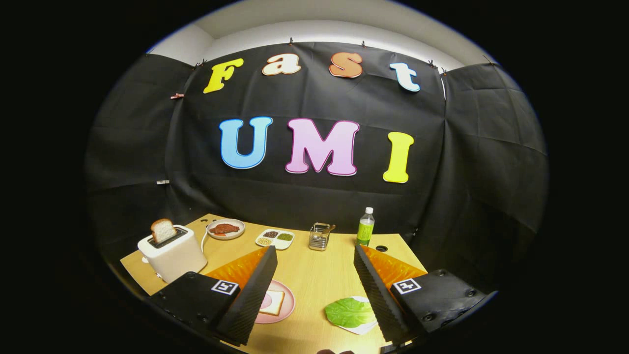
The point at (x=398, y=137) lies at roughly 30.2in from the camera.
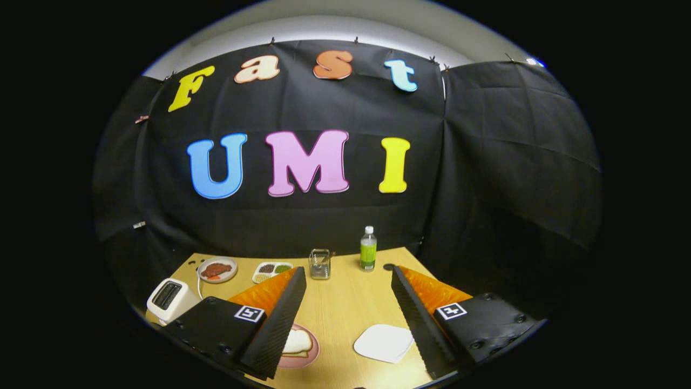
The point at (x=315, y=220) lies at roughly 31.7in from the camera.
